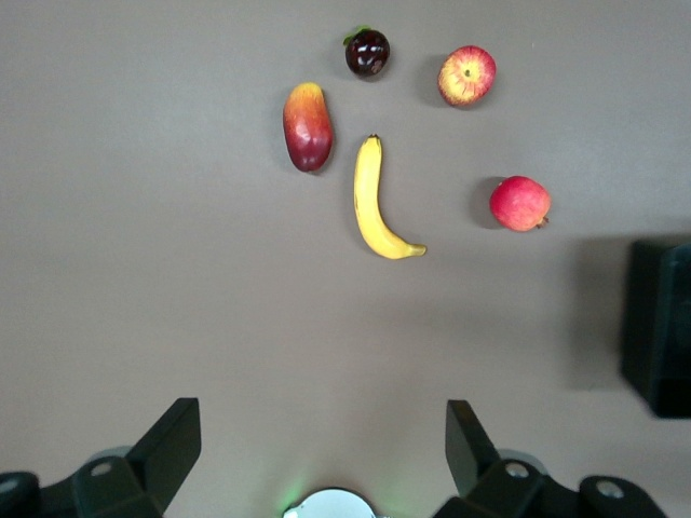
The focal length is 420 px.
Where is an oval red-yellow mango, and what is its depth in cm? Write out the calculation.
Position in the image: (308, 130)
Endpoints: (299, 84), (315, 169)
Size in pixels = sqrt((315 - 299)^2 + (169 - 84)^2) = 86 px
Physical size: about 11.8 cm
Distance from the camera = focal length * physical size / size in pixels = 420 * 11.8 / 86 = 57.6 cm
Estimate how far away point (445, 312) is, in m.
0.673
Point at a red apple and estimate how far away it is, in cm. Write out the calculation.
Position in the image: (469, 69)
Endpoints: (447, 57), (485, 94)
Size in pixels = sqrt((485 - 447)^2 + (94 - 57)^2) = 53 px
Physical size: about 6.9 cm
Distance from the camera = focal length * physical size / size in pixels = 420 * 6.9 / 53 = 54.7 cm
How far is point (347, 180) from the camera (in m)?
0.641
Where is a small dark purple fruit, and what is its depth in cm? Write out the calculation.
Position in the image: (368, 49)
Endpoints: (349, 65), (384, 37)
Size in pixels = sqrt((384 - 349)^2 + (65 - 37)^2) = 45 px
Physical size: about 5.9 cm
Distance from the camera = focal length * physical size / size in pixels = 420 * 5.9 / 45 = 55.1 cm
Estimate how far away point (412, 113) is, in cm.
61.7
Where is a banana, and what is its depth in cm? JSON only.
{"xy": [378, 234], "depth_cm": 62.1}
